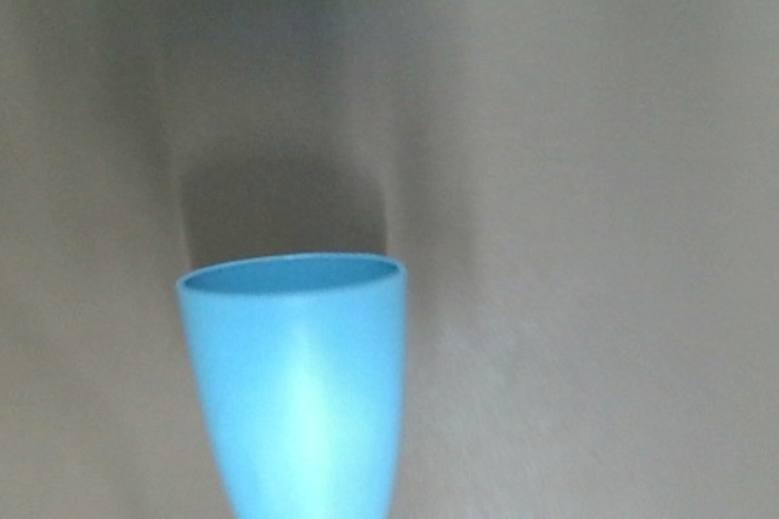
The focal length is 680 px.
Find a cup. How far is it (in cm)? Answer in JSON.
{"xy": [295, 337], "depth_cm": 19.9}
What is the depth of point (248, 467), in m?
0.22
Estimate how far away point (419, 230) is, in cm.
26.9
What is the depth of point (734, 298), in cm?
28.0
